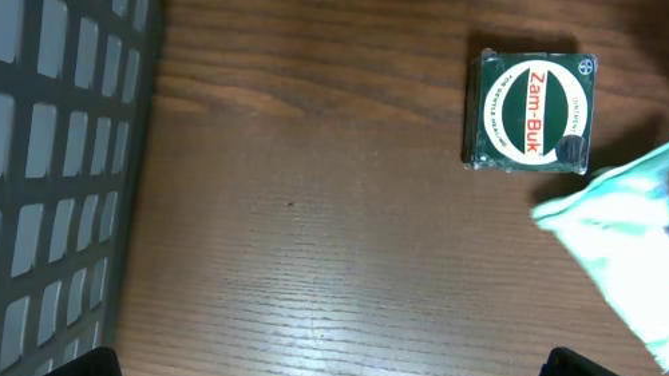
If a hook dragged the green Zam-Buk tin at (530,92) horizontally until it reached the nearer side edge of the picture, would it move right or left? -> right
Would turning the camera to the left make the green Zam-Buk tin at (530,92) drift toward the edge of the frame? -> yes
